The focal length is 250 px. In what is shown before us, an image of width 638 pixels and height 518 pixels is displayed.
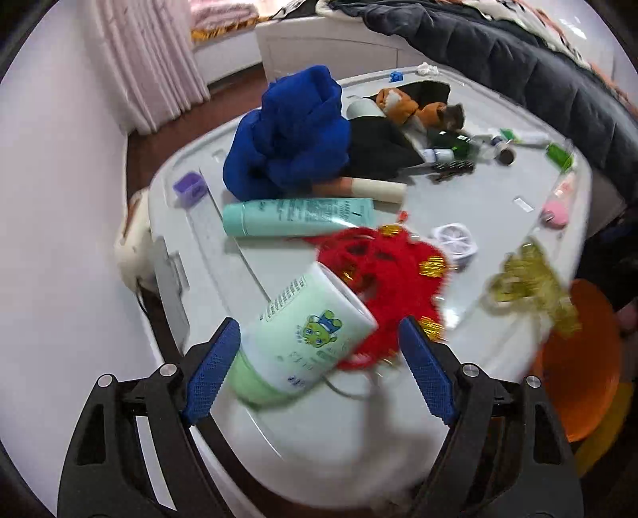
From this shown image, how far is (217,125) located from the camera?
1115 mm

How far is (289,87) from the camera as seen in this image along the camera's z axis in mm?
145

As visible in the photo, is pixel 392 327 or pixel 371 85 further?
pixel 371 85

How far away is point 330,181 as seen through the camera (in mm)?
207

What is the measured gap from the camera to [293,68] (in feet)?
3.073

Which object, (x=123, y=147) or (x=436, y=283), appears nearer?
(x=436, y=283)

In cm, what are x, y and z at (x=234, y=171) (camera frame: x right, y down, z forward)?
(-7.2, -7.4, 18.7)

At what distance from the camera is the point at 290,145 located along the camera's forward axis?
17.4cm

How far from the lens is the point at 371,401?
130 millimetres

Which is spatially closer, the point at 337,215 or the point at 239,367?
the point at 239,367

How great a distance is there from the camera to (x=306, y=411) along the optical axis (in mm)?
131

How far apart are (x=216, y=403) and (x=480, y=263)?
0.222 m

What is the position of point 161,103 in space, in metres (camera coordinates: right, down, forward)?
(-1.080, -1.059, 1.145)

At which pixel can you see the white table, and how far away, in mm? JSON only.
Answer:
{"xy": [499, 191], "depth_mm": 205}

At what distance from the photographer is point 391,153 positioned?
20.5cm

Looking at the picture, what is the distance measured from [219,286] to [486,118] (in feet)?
1.470

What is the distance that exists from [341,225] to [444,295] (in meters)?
0.091

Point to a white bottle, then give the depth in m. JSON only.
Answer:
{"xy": [307, 343], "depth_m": 0.105}

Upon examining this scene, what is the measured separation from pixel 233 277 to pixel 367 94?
35.2cm
